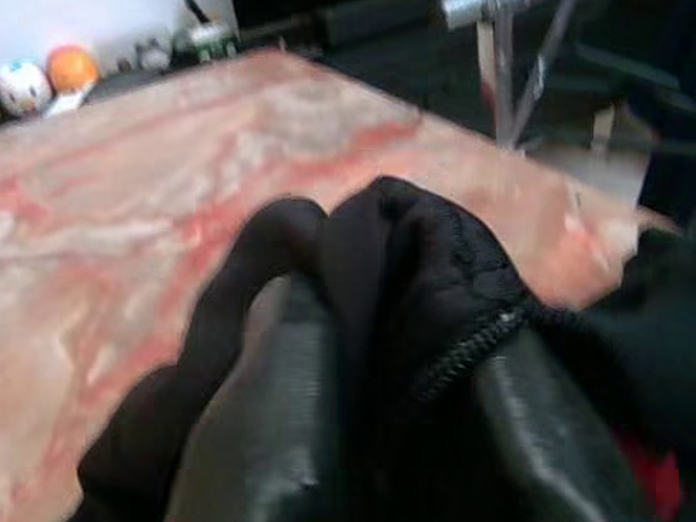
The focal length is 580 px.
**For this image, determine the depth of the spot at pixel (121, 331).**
It's roughly 33.1 cm from the lens.

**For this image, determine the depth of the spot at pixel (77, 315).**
It's roughly 34.9 cm from the lens.

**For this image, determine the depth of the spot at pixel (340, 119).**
It's roughly 54.5 cm from the lens.

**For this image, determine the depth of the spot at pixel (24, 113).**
It's roughly 108.1 cm from the lens.

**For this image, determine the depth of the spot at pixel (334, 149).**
It's roughly 49.5 cm from the lens.

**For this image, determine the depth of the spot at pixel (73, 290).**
It's roughly 37.1 cm from the lens.

